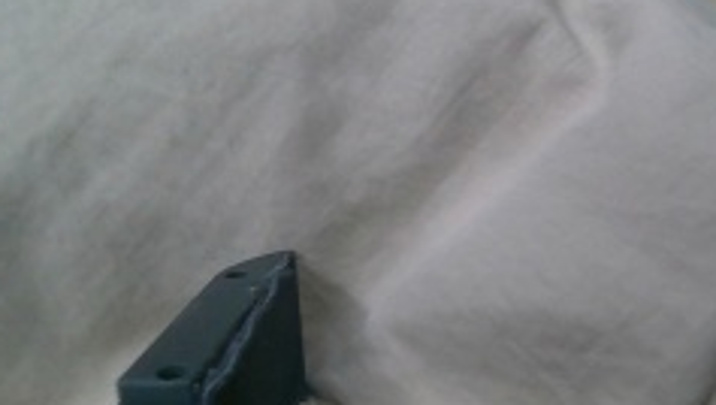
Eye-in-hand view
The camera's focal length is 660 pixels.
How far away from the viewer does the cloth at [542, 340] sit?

3.2 inches

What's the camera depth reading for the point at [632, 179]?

3.3 inches

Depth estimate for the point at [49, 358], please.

4.4 inches

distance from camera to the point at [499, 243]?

3.4 inches

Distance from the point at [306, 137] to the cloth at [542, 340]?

1.9 inches

